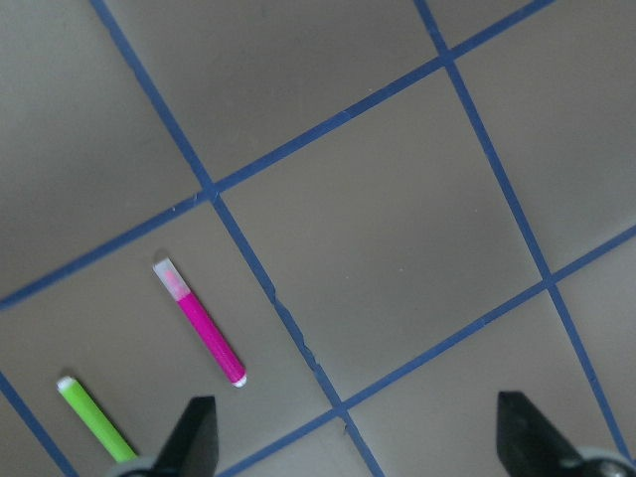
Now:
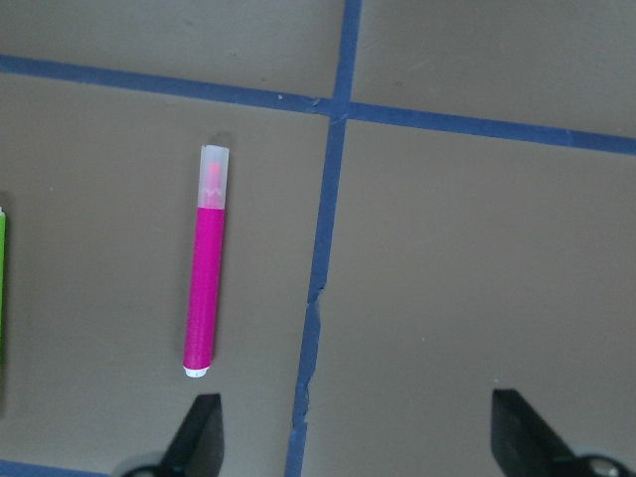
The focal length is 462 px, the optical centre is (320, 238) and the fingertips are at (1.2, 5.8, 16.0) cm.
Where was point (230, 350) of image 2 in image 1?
[250, 357]
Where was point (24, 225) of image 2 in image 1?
[88, 374]
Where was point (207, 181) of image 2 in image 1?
[169, 283]
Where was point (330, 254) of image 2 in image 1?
[265, 271]
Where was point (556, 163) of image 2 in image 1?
[350, 134]
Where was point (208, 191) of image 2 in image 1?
[174, 288]
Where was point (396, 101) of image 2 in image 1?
[239, 164]
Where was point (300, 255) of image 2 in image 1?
[250, 284]
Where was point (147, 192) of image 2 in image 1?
[139, 310]
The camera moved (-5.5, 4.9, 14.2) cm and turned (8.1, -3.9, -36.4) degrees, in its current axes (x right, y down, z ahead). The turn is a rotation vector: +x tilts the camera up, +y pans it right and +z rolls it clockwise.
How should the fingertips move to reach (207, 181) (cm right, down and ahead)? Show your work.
Match in image 1: (169, 283)
Lens distortion: small
Without the rotation = (169, 283) rotated by (-8.1, 3.9, 36.4) degrees = (183, 255)
Disparity in y = 255 − 181 = 74 px
Pixels from centre = 255 − 238 = 17 px
Depth = (focal length × move down − pixels from centre × move ahead) ÷ disparity = (462 × 4.9 − 17 × 14.2) ÷ 74 = (2263.8 − 241.4) ÷ 74 = 2022.4 ÷ 74 = 27.3 cm
Right of the camera = (x − centre x) × depth ÷ focal length = (207 − 320) × 27.3 ÷ 462 = -6.7 cm
Down from the camera = (y − centre y) × depth ÷ focal length = (181 − 238) × 27.3 ÷ 462 = -3.4 cm
Offset = (right, down, depth) − fingertips = (-6.7, -3.4, 27.3) − (1.2, 5.8, 16.0) = (-7.9, -9.2, 11.3) cm
Would closing now pinch that exact spot? no
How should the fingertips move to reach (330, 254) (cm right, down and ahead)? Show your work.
Match in image 1: (265, 271)
Lens distortion: small
Without the rotation = (265, 271) rotated by (-8.1, 3.9, 36.4) degrees = (265, 303)
Disparity in x = 265 − 330 = -65 px
Pixels from centre = 265 − 320 = -55 px
Depth = (focal length × move right − pixels from centre × move ahead) ÷ disparity = (462 × (-5.5) − (-55) × 14.2) ÷ (-65) = (-2541 − (-781)) ÷ (-65) = -1760 ÷ (-65) = 27.1 cm
Right of the camera = (x − centre x) × depth ÷ focal length = (330 − 320) × 27.1 ÷ 462 = 0.6 cm
Down from the camera = (y − centre y) × depth ÷ focal length = (254 − 238) × 27.1 ÷ 462 = 0.9 cm
Offset = (right, down, depth) − fingertips = (0.6, 0.9, 27.1) − (1.2, 5.8, 16.0) = (-0.6, -4.9, 11.1) cm
Would closing now pinch that exact spot? no
